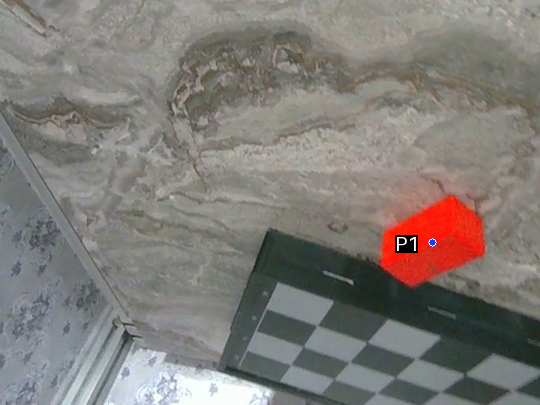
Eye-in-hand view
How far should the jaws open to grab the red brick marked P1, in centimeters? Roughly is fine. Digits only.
4
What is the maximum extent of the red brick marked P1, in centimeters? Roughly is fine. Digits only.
7
